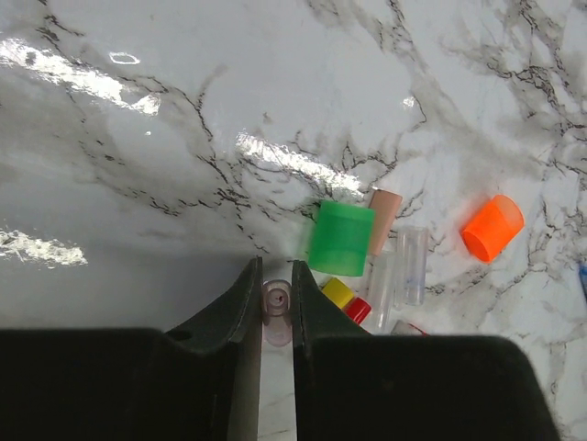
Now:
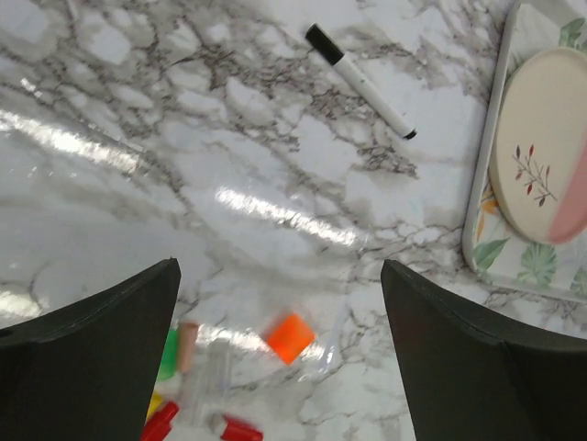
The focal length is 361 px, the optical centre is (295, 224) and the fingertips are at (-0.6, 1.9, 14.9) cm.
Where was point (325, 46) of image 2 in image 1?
out of view
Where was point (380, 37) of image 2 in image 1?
out of view
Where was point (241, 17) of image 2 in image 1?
out of view
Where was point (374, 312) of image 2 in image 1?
[565, 210]
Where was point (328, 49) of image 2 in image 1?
out of view
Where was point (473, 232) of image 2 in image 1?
out of view
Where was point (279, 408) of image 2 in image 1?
[461, 319]
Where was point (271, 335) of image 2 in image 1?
[467, 223]
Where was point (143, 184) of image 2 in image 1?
out of view
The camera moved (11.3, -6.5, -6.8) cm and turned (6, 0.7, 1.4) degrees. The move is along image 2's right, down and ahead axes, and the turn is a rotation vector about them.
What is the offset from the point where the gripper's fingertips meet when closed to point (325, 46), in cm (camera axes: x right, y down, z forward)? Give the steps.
In image 1: out of view, so can't triangulate
Estimated depth: about 26.6 cm
Right of the camera: about 2.2 cm
Down from the camera: about -13.3 cm
From the fingertips = (right, down, depth) - fingertips = (2.2, -13.3, 26.6) - (-0.6, 1.9, 14.9) = (2.8, -15.2, 11.7) cm
Between the fingers? no
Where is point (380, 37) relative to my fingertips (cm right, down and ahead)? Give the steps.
In image 1: out of view, so can't triangulate
Estimated depth: about 29.5 cm
Right of the camera: about 7.0 cm
Down from the camera: about -15.5 cm
From the fingertips = (right, down, depth) - fingertips = (7.0, -15.5, 29.5) - (-0.6, 1.9, 14.9) = (7.6, -17.4, 14.6) cm
Between the fingers? no
